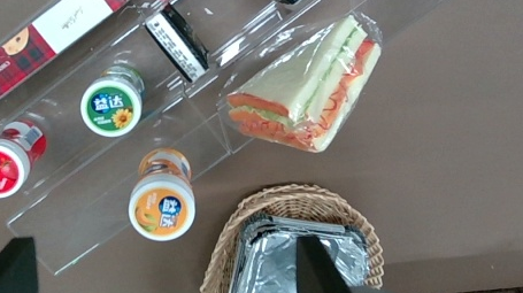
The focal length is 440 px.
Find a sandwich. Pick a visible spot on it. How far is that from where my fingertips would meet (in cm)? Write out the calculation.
Where the fingertips would meet: pixel (170, 240), depth ≈ 15.5 cm
Sandwich: pixel (299, 99), depth ≈ 32.9 cm
Ahead = object depth - fingertip depth = 32.9 - 15.5 = 17.4 cm
Right of the fingertips ≈ 8.5 cm
Down from the fingertips ≈ -4.5 cm
Total distance = sqrt(ahead^2 + right^2 + down^2) = sqrt(17.4^2 + 8.5^2 + (-4.5)^2) = 19.9 cm
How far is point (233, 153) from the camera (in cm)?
59.3
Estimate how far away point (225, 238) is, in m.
0.575
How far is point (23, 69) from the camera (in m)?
0.456
